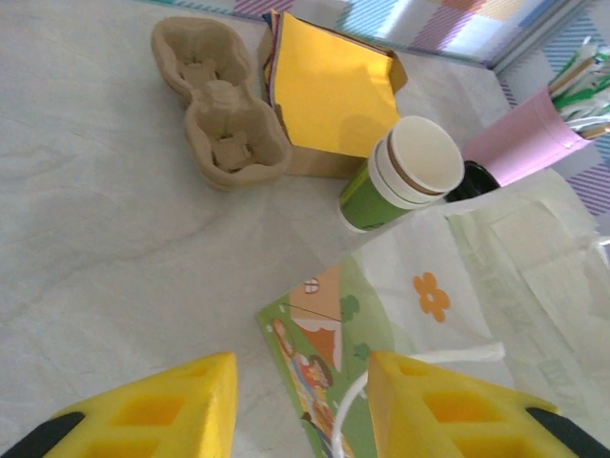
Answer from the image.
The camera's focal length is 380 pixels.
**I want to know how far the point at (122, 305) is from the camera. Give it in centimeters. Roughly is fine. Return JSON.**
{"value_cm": 34}

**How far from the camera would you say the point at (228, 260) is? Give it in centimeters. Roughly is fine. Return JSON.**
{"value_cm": 40}

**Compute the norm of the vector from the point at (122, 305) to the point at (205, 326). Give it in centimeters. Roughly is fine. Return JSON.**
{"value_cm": 8}

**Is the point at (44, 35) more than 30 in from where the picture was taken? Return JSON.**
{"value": false}

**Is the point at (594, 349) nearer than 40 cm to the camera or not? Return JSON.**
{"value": true}

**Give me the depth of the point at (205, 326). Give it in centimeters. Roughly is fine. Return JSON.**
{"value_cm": 36}

